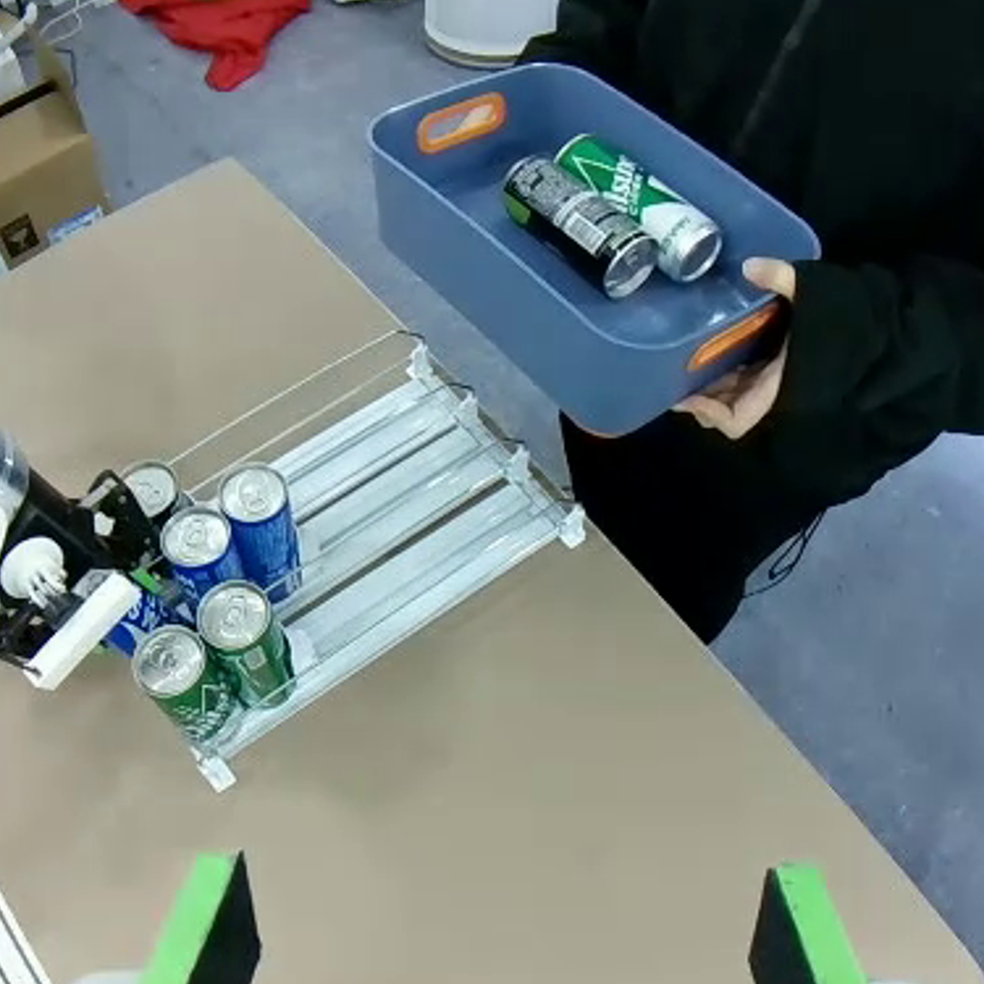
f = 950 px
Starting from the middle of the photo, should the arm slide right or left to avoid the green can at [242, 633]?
right

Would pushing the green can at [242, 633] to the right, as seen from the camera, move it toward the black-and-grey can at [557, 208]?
yes

